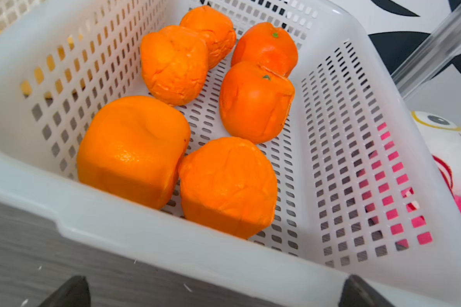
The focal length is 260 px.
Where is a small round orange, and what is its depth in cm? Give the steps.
Pixel: (174, 53)
Edges: (141, 65), (208, 65)
Size in pixels = 208 - 141 = 67 px
Physical size: about 6.2 cm
Distance from the camera = focal length * physical size / size in pixels = 260 * 6.2 / 67 = 24.1 cm
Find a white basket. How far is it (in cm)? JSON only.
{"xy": [350, 158], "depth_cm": 23.6}
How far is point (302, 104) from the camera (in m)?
0.342
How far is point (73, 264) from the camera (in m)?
0.166
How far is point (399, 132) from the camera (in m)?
0.205
